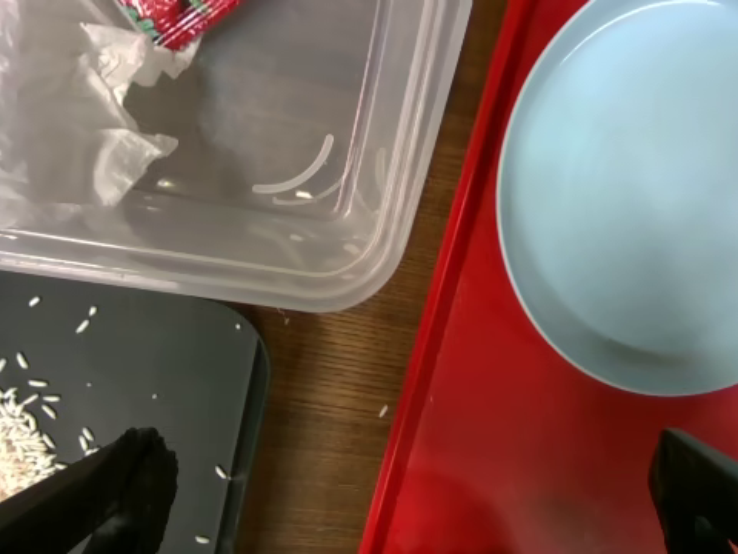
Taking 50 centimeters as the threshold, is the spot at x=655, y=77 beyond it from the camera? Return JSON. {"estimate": false}
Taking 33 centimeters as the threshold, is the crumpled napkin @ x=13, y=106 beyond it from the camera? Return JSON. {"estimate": false}
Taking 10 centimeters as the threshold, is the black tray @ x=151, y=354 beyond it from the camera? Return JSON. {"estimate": true}
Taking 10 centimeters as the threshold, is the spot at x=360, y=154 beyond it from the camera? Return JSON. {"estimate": true}
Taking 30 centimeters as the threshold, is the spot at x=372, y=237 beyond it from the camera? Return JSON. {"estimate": false}
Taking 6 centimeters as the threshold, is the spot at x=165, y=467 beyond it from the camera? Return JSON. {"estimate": true}
